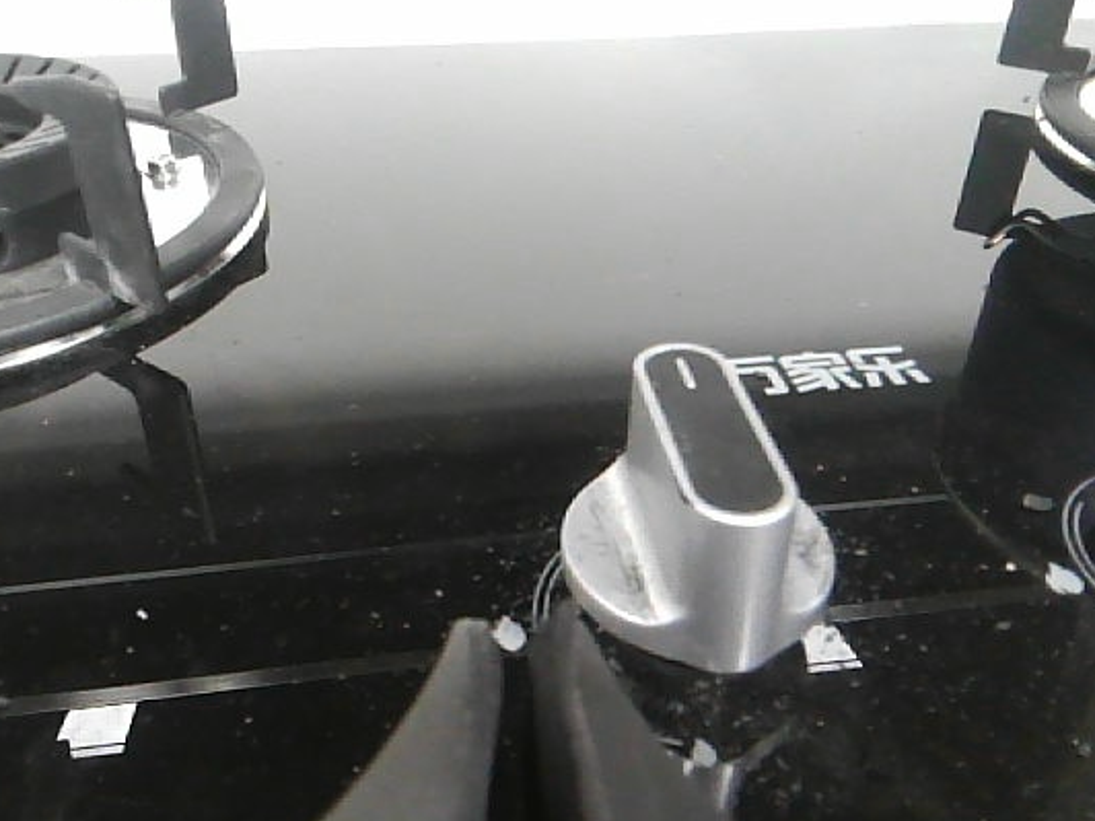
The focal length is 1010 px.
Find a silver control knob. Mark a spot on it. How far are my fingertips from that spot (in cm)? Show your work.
Where the fingertips would meet: at (514, 693), depth ≈ 11.6 cm
Silver control knob: at (702, 531), depth ≈ 13.4 cm
Ahead = object depth - fingertip depth = 13.4 - 11.6 = 1.8 cm
Right of the fingertips ≈ 2.5 cm
Down from the fingertips ≈ -1.6 cm
Straight-line distance = sqrt(ahead^2 + right^2 + down^2) = sqrt(1.8^2 + 2.5^2 + (-1.6)^2) = 3.5 cm
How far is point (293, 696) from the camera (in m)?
0.16
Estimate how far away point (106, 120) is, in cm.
21.3
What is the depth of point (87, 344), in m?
0.24
